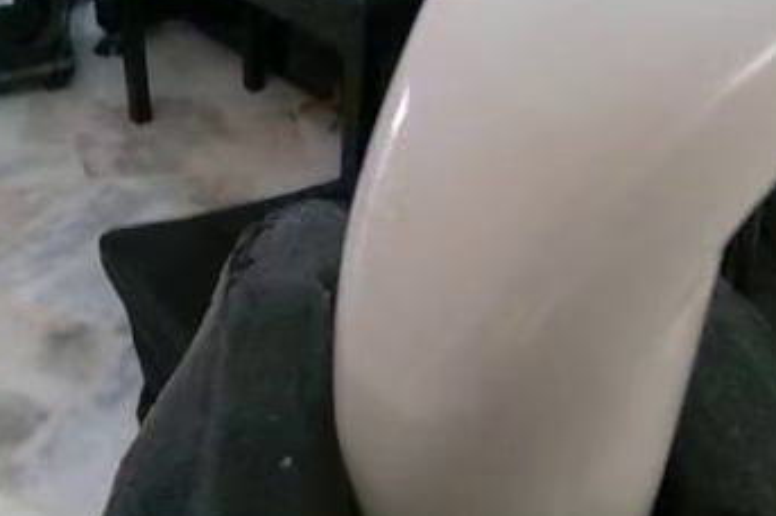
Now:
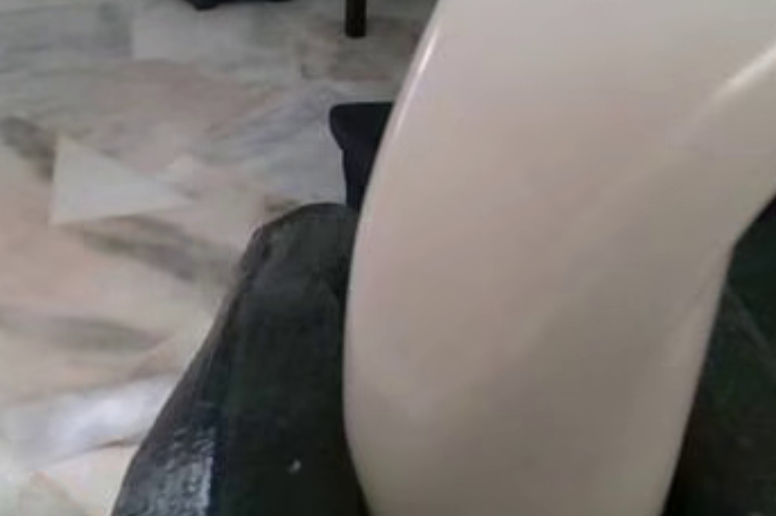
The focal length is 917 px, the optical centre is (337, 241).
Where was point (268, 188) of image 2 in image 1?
[52, 314]
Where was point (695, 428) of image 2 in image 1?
on the gripper
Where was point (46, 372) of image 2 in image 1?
out of view
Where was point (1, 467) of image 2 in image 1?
out of view
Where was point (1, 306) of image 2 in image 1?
out of view
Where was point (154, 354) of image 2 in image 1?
out of view
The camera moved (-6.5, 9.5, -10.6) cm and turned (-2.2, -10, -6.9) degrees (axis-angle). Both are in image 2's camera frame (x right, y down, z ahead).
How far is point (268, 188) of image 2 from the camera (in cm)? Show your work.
In image 1: (52, 314)
Lens distortion: small
Corrected for the turn = (52, 314) rotated by (2.2, 10, 6.9) degrees = (216, 253)
Parallax in y = 253 - 188 = 65 px
Pixels from centre = 253 - 241 = 12 px
Depth = (focal length * move down - pixels from centre * move ahead) / parallax = (917 * 9.5 - 12 * (-10.6)) / 65 = (8711.5 - (-127.2)) / 65 = 8838.7 / 65 = 136.0 cm
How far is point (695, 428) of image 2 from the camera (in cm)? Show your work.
In image 1: it moves with the camera, so can't triangulate
Estimated depth ~ 6.0 cm
